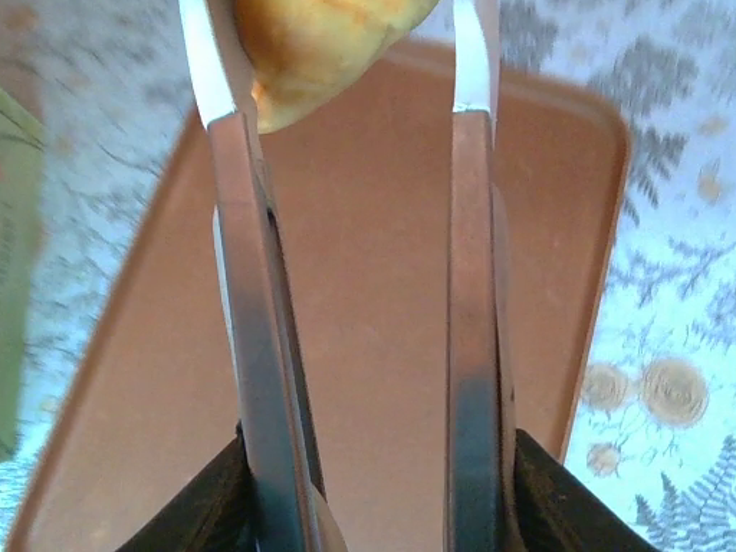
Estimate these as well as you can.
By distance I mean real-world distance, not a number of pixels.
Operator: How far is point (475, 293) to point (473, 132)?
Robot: Estimated: 0.028 m.
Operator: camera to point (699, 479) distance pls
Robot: Somewhere near 0.307 m.
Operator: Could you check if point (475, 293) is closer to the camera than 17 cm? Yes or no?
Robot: Yes
